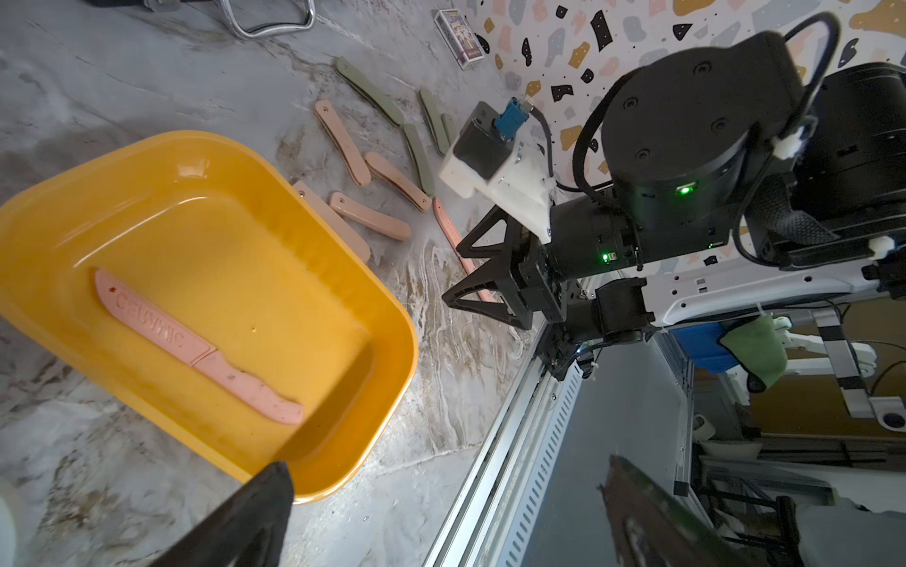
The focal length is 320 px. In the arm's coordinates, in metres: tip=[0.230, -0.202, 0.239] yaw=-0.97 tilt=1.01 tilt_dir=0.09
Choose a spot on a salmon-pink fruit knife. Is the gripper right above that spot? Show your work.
Salmon-pink fruit knife: at (127, 305)
Where the gripper would land: (280, 444)
Gap right in the image ≈ -0.113 m
Gap up in the image ≈ 0.087 m
Image right, in the arm's axes = (cos(yaw), sin(yaw)) = (cos(-0.97), sin(-0.97)) = (0.565, -0.825)
Image up, in the arm's axes = (-sin(yaw), cos(yaw)) = (0.825, 0.565)
Move = gap right × image right + gap up × image up = -0.113 × (0.565, -0.825) + 0.087 × (0.825, 0.565) = (0.008, 0.142) m
Target = tip + move = (0.230, -0.202) + (0.008, 0.142) = (0.238, -0.060) m
Distance to move = √(0.008² + 0.142²) = 0.142 m
Lined up (within 0.02 m)? 0.142 ≥ 0.02, so no
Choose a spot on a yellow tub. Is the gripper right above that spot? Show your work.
Yellow tub: at (180, 213)
Where the gripper would land: (280, 444)
Gap right in the image ≈ -0.102 m
Gap up in the image ≈ 0.162 m
Image right, in the arm's axes = (cos(yaw), sin(yaw)) = (cos(-0.97), sin(-0.97)) = (0.565, -0.825)
Image up, in the arm's axes = (-sin(yaw), cos(yaw)) = (0.825, 0.565)
Move = gap right × image right + gap up × image up = -0.102 × (0.565, -0.825) + 0.162 × (0.825, 0.565) = (0.076, 0.176) m
Target = tip + move = (0.230, -0.202) + (0.076, 0.176) = (0.306, -0.026) m
Distance to move = √(0.076² + 0.176²) = 0.192 m
Lined up (within 0.02 m)? 0.192 ≥ 0.02, so no
